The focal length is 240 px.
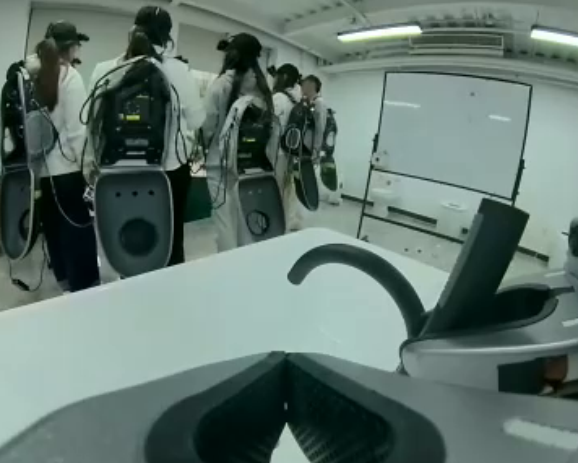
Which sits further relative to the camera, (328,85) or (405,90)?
(328,85)

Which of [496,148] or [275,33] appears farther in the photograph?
[275,33]

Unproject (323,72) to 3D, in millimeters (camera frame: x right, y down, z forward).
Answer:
(649, -2909, 4034)

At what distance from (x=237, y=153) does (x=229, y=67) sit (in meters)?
0.49

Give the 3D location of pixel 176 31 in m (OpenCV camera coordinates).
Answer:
(-1.340, -2.424, 2.326)

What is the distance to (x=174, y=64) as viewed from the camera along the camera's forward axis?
85.2 centimetres

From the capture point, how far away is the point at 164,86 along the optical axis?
776 mm

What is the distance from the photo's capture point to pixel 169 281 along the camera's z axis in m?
0.69

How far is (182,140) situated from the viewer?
3.160ft

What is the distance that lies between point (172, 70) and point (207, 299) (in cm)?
89.6

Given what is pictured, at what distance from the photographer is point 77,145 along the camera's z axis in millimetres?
838

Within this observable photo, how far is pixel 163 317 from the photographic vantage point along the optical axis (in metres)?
0.55

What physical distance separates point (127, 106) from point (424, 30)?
3429mm

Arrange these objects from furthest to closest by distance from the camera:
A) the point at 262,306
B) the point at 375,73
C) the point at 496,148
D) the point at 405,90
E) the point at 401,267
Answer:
the point at 375,73
the point at 405,90
the point at 496,148
the point at 401,267
the point at 262,306

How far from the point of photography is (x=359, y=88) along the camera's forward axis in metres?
3.81

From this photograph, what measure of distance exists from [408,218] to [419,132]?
6.808 ft

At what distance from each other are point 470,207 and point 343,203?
6.418 feet

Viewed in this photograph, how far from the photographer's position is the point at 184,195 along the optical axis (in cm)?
111.5

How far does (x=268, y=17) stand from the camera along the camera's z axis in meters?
2.83

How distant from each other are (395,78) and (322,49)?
264.6cm

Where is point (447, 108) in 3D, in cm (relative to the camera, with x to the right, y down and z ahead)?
(122.8, -95.8, 161.4)

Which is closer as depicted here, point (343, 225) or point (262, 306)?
point (262, 306)

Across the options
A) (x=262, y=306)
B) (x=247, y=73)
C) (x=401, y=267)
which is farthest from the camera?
(x=247, y=73)
